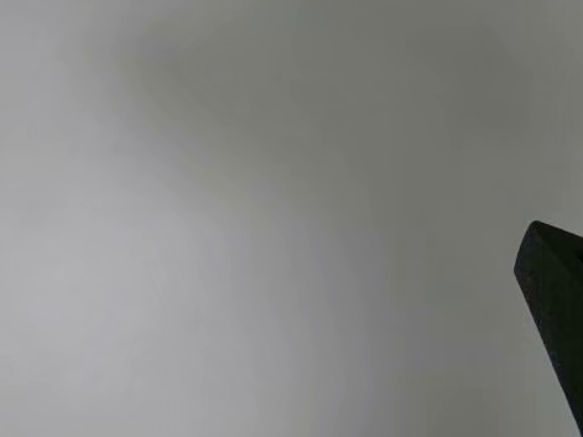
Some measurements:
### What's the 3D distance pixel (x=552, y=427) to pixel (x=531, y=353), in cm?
Best guess: 3.0 centimetres.

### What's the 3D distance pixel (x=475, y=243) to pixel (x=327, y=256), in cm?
Best guess: 5.2 centimetres.

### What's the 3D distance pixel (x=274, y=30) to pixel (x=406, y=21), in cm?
Best guess: 4.4 centimetres.

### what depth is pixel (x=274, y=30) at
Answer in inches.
Somewhere near 11.0 inches.

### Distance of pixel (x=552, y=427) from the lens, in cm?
It's roughly 31.0 centimetres from the lens.

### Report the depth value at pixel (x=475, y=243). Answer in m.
Depth: 0.298 metres.

